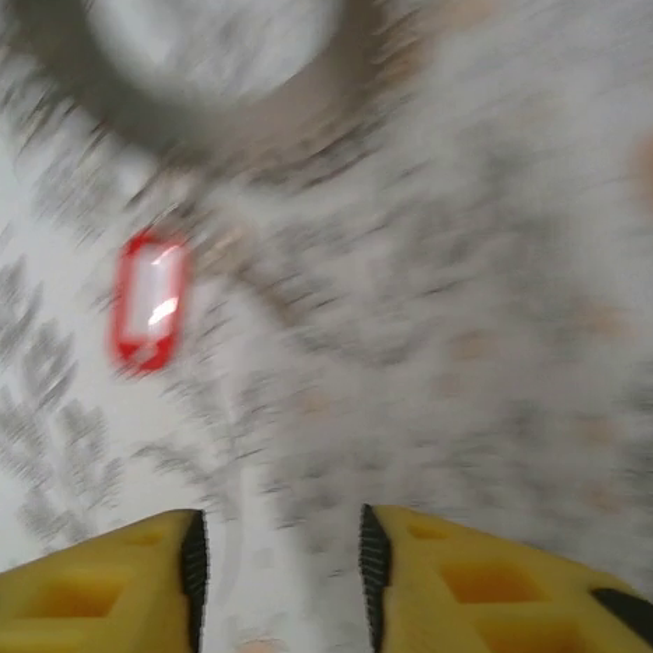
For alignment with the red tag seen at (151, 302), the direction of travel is left.
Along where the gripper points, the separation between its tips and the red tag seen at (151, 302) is 10.4 centimetres.
